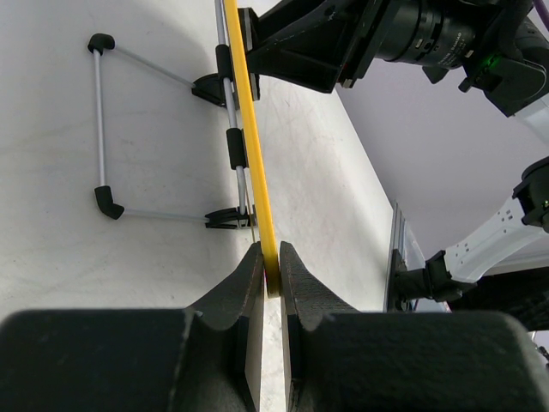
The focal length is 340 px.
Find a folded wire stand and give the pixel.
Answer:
(107, 130)

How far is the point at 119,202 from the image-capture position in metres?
0.267

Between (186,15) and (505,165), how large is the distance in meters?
0.791

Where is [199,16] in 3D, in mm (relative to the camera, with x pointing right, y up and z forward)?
(-79, 237, 429)

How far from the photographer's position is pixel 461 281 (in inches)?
24.00

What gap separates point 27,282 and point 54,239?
0.030 metres

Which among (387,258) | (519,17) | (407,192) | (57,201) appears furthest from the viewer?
(407,192)

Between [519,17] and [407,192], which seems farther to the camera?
[407,192]

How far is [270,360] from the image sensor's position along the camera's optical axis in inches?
13.68

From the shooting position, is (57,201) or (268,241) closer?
(268,241)

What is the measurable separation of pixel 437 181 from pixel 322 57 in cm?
75.2

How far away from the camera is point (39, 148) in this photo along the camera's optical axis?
23.4 cm

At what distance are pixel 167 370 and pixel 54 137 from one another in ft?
0.848

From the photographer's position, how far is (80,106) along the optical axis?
26.6 centimetres

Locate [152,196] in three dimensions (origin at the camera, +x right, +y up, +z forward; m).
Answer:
(-0.094, 0.011, 0.292)

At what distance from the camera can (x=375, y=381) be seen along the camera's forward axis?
0.104 feet

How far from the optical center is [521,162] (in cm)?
80.1

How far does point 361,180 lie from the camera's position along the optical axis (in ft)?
2.510
